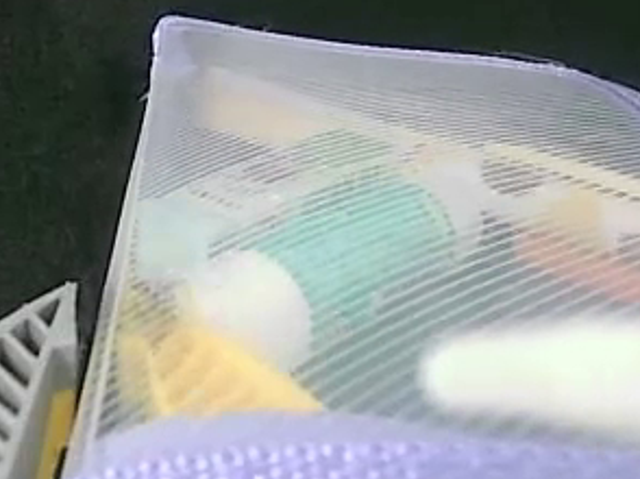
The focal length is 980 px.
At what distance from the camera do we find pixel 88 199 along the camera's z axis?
0.287 metres

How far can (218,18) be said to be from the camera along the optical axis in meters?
0.300

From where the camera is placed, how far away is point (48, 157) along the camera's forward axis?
288 mm

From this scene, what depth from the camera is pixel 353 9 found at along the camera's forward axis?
1.008ft

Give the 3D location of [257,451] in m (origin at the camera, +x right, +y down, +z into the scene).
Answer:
(-0.006, 0.020, 0.095)

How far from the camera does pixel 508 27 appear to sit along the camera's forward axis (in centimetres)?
31.4

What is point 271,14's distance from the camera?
303 millimetres

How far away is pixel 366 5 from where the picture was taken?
308 millimetres

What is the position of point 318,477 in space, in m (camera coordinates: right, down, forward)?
(0.000, 0.022, 0.093)

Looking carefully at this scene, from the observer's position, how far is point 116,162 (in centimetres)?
28.9

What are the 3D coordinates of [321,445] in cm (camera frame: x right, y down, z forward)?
(0.0, 1.9, 9.6)

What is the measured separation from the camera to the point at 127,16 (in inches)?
11.64
